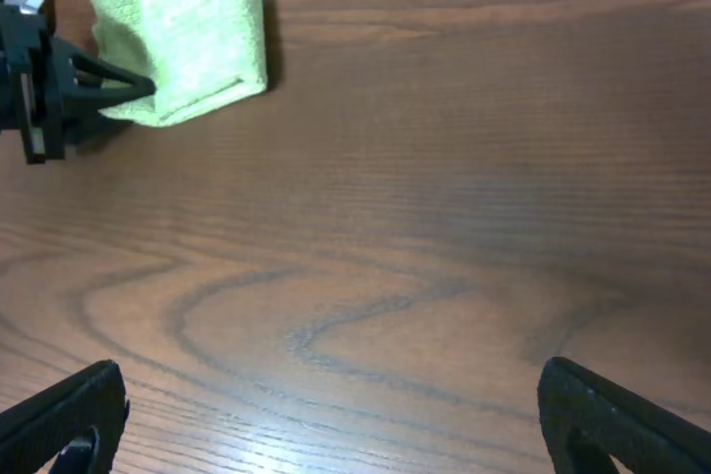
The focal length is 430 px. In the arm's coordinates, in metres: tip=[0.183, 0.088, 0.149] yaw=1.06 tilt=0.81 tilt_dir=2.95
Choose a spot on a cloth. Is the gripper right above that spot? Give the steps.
Cloth: pixel (187, 41)
Where the gripper would land: (414, 385)
Gap right in the picture ≈ -0.156 m
Gap up in the picture ≈ 0.253 m
Picture right, in the arm's axes = (cos(yaw), sin(yaw)) = (cos(1.06), sin(1.06)) = (0.489, 0.872)
Picture up, in the arm's axes = (-sin(yaw), cos(yaw)) = (-0.872, 0.489)
Move = gap right × picture right + gap up × picture up = -0.156 × (0.489, 0.872) + 0.253 × (-0.872, 0.489) = (-0.297, -0.012) m
Target = tip + move = (0.183, 0.088) + (-0.297, -0.012) = (-0.114, 0.076) m
Distance to move = √((-0.297)² + (-0.012)²) = 0.297 m
Lined up (within 0.02 m)? 0.297 ≥ 0.02, so no
